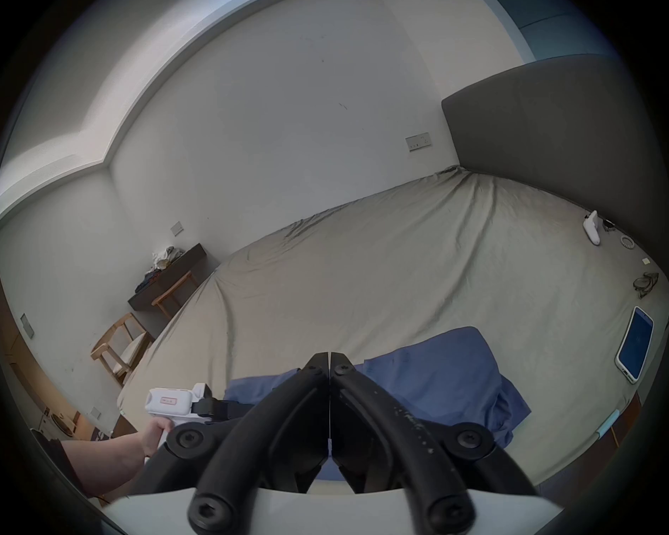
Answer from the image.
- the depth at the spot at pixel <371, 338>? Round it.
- about 0.36 meters
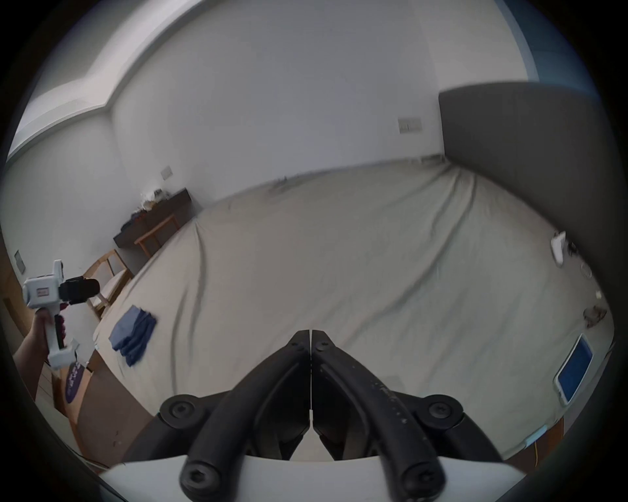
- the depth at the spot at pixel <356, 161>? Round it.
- about 1.24 meters
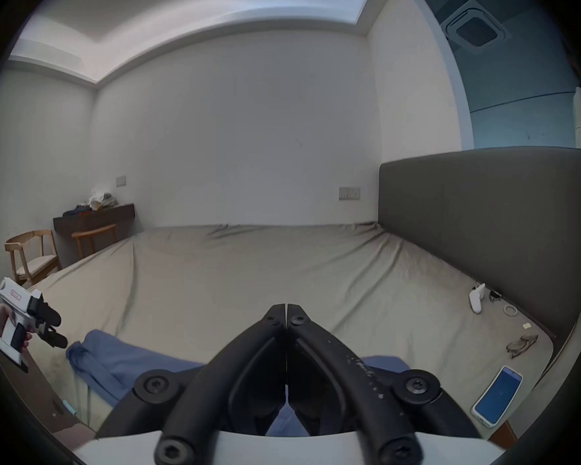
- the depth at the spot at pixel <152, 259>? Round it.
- about 0.79 meters
